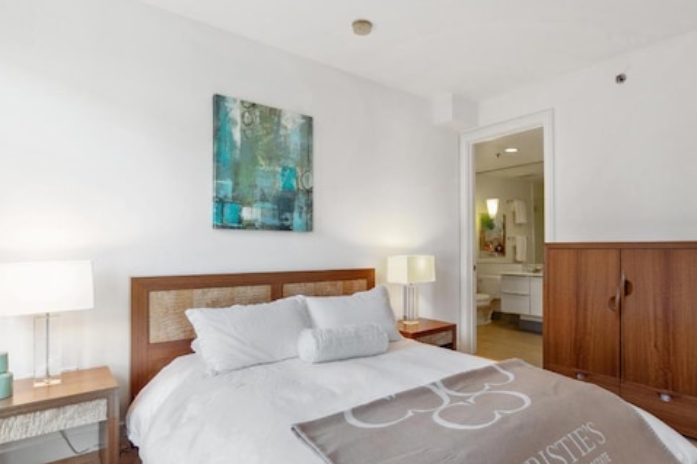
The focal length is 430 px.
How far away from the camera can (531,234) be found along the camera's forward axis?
24.1 feet

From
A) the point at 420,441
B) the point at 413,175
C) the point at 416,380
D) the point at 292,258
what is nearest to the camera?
the point at 420,441

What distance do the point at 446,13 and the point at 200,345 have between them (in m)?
2.49

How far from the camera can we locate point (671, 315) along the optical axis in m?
2.54

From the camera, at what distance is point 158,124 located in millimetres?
2797

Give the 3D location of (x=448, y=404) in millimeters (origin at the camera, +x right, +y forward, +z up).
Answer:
(393, 1618, -675)

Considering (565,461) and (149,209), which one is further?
(149,209)

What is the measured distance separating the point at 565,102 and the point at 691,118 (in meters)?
0.97

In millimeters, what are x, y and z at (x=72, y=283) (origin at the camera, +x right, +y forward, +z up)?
(-1332, 2193, -257)

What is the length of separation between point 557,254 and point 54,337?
3.31m

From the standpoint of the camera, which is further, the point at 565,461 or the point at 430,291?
the point at 430,291

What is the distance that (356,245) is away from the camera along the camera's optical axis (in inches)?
143

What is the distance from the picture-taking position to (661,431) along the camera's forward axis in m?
1.65

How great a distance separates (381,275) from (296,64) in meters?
1.83

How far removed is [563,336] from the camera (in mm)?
3102

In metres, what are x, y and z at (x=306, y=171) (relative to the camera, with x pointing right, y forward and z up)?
(-0.30, 3.33, 0.46)

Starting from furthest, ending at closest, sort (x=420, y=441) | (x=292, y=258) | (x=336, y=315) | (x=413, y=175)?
(x=413, y=175), (x=292, y=258), (x=336, y=315), (x=420, y=441)

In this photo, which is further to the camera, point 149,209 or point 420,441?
point 149,209

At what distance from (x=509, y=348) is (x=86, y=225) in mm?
4261

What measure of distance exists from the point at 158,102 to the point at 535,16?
2460mm

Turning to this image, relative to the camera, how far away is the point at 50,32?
99.6 inches

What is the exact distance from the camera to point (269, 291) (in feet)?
10.0

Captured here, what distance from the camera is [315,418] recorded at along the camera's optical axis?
1.57 m
